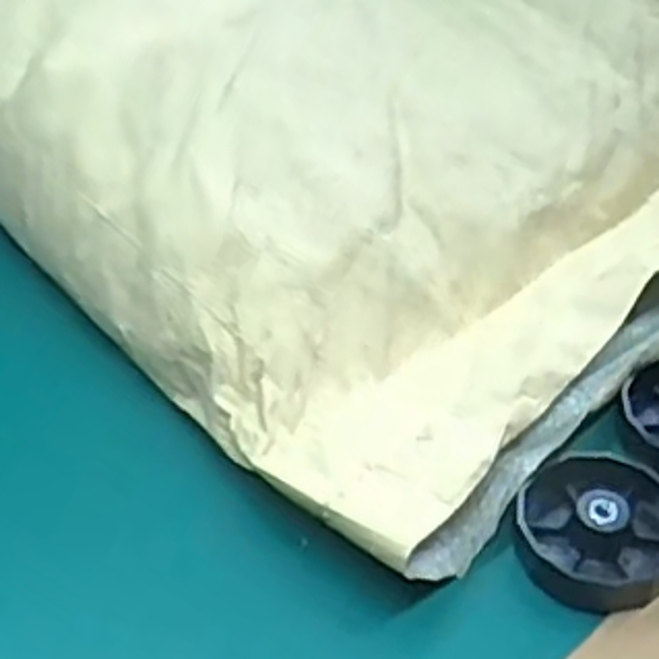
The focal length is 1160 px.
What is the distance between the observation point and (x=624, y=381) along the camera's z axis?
52.7 cm

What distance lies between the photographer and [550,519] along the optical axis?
495 millimetres

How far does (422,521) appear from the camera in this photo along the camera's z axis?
0.45 m

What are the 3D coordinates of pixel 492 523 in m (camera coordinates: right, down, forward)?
(0.068, 0.081, 0.483)

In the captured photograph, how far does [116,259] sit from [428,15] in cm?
21.5

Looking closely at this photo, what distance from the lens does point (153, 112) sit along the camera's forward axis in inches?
22.29

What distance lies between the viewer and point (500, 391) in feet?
1.67

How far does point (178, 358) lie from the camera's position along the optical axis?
51.8 centimetres

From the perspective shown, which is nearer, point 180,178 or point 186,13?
point 180,178

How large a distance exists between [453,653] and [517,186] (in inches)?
10.00

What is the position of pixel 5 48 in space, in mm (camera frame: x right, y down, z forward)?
(-170, -148, 613)

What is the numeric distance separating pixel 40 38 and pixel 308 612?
1.084 feet

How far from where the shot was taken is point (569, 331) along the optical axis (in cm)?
53.5

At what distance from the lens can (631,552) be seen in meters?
0.48

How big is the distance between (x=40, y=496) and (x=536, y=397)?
22.4cm

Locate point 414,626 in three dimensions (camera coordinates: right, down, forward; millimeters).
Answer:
(34, 118, 462)

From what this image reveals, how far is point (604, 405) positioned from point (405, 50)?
21.3cm

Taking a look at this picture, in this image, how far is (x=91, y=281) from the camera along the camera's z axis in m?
0.55

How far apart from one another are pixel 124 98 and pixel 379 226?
144 mm
